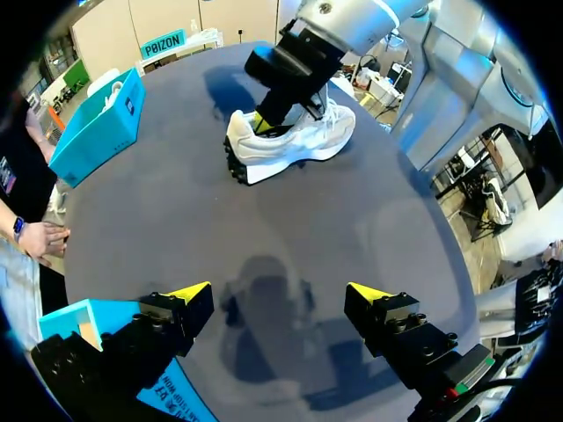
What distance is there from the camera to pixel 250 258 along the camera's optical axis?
10.85 inches

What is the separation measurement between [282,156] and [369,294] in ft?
0.83

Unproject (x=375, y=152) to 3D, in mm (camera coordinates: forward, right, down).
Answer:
(379, 223, -147)

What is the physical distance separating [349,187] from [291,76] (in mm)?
233

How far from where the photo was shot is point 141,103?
0.42 meters

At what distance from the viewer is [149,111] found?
1.364ft

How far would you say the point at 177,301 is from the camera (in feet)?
0.24

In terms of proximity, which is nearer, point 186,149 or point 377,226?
point 377,226

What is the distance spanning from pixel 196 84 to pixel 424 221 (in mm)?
769

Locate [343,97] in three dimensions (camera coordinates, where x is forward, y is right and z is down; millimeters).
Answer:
(465, 195, -364)

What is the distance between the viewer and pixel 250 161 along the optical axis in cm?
28.2

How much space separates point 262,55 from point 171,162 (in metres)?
0.29

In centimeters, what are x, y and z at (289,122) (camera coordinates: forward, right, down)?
(32.6, 1.9, -17.8)

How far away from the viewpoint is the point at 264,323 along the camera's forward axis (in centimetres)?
23.9

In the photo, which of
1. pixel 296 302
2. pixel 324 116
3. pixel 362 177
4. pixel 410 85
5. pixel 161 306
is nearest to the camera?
pixel 161 306

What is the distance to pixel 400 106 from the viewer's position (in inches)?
24.21

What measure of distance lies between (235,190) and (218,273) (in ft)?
0.48

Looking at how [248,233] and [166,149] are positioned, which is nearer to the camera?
[248,233]

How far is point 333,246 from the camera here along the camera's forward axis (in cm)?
29.0

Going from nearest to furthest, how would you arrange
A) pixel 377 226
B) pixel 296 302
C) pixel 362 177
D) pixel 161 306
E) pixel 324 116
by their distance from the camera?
pixel 161 306 < pixel 296 302 < pixel 324 116 < pixel 377 226 < pixel 362 177

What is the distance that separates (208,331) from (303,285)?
0.17 metres

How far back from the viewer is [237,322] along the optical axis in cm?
23.7

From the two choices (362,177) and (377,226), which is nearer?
(377,226)
